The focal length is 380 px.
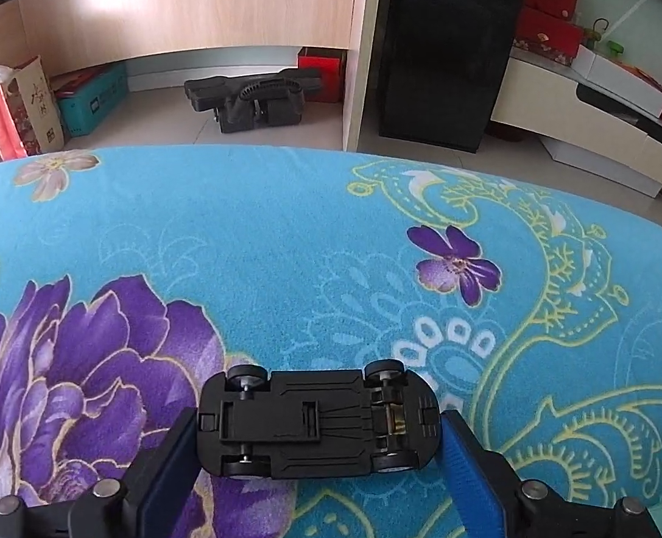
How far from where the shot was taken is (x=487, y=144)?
1.157 metres

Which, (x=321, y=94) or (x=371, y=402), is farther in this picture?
(x=321, y=94)

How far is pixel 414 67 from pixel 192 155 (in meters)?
0.913

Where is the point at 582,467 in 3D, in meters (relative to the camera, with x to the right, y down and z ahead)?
(0.107, 0.078, 0.114)

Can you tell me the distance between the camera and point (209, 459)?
9.3 cm

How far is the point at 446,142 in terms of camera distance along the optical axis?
1083mm

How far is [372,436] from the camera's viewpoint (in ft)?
0.333

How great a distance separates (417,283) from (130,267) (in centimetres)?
13.2

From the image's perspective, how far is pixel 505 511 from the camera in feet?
0.201

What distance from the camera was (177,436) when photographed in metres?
0.089

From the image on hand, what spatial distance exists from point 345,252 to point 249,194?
2.49 inches

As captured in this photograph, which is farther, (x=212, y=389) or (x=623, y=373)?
(x=623, y=373)

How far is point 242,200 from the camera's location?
189mm

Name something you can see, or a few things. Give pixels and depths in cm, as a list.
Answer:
- black toy car (316, 420): 10.1 cm
- turquoise cloth (286, 225): 17.8 cm

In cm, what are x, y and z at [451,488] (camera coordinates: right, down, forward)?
(3.6, 6.2, 9.0)

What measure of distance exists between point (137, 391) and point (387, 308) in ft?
0.342

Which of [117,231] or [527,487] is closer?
[527,487]

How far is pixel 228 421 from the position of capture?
0.100 meters
